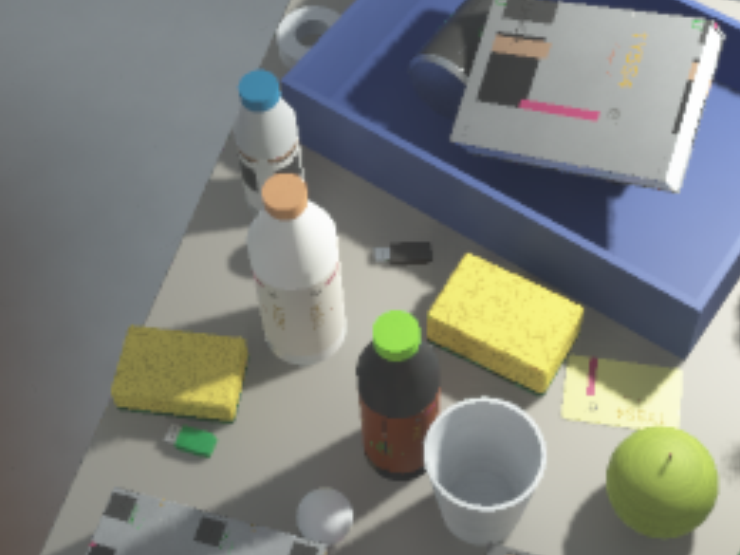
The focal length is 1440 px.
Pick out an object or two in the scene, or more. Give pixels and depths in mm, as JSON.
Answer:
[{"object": "cup", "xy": [485, 468], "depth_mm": 1047}, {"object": "book", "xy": [590, 89], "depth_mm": 1092}, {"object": "bottle", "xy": [263, 135], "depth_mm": 1081}]

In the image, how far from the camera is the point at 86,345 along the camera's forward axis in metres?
1.86

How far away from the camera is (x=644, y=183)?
108.1cm

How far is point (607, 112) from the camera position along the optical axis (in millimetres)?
1081

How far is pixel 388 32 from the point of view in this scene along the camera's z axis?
1271mm

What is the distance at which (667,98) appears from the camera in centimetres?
105.9

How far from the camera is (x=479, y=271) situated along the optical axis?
3.599ft

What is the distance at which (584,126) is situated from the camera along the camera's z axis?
1.09m

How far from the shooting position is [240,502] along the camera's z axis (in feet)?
3.45
